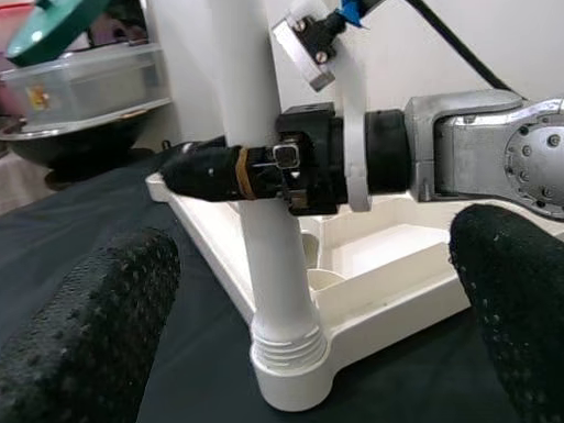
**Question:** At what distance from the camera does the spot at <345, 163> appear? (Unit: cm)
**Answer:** About 22.8 cm

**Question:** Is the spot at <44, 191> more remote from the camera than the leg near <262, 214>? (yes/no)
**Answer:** Yes

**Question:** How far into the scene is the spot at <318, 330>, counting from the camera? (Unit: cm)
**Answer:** About 29.5 cm

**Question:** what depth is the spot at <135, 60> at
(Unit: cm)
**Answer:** About 97.9 cm

